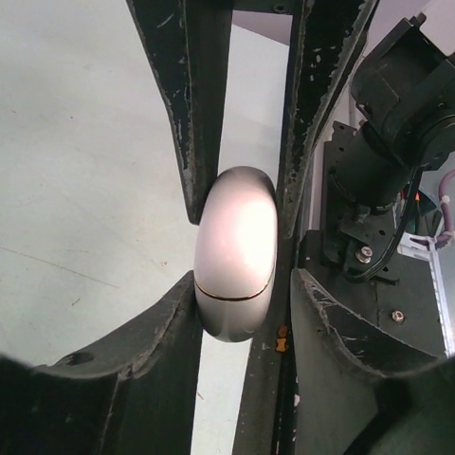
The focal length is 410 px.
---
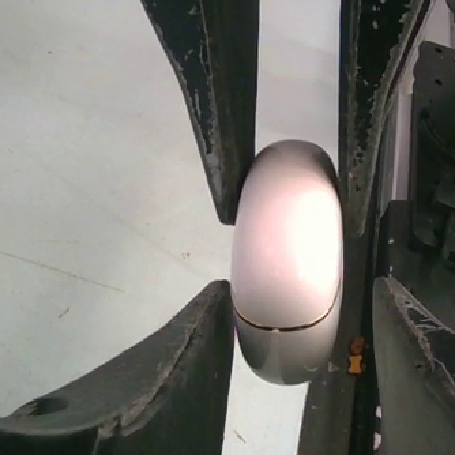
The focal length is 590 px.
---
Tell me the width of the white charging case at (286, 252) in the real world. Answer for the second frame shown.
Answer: 2.2 centimetres
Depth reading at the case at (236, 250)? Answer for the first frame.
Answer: 10.7 centimetres
